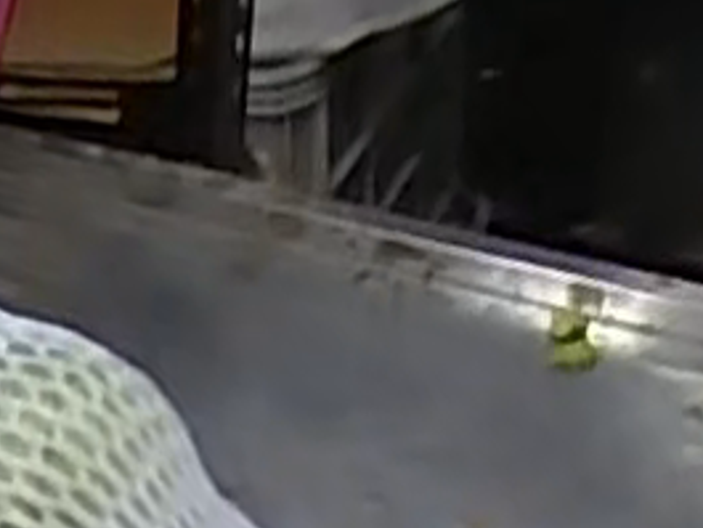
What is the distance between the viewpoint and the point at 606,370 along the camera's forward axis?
2.681ft

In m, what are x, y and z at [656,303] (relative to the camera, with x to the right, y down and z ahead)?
(0.138, 0.018, 0.834)

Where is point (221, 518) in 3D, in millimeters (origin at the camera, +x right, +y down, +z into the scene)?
(-47, 92, 649)

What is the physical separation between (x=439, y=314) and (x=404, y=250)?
0.133 ft

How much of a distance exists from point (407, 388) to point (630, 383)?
9.8 centimetres

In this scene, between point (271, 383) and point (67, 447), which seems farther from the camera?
point (271, 383)

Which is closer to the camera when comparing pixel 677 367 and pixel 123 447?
pixel 123 447

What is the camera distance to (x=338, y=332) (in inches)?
32.72

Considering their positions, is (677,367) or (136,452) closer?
(136,452)

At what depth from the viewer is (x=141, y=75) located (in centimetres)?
121.5

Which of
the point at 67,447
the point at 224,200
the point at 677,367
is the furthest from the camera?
the point at 224,200

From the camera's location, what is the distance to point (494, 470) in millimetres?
760

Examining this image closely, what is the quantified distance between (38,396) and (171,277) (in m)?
0.226

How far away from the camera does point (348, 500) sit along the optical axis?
73.8 centimetres

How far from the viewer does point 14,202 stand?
3.041ft

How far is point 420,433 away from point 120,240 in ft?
0.695

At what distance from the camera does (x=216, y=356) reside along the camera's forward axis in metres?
0.805

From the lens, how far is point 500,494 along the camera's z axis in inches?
29.53

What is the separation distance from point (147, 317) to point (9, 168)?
0.171m

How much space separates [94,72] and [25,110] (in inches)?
2.56

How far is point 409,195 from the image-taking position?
1.591 meters

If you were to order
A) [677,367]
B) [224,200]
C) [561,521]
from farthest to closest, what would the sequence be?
[224,200], [677,367], [561,521]

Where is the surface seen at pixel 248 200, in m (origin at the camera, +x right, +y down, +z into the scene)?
(-0.052, -0.032, 0.897)
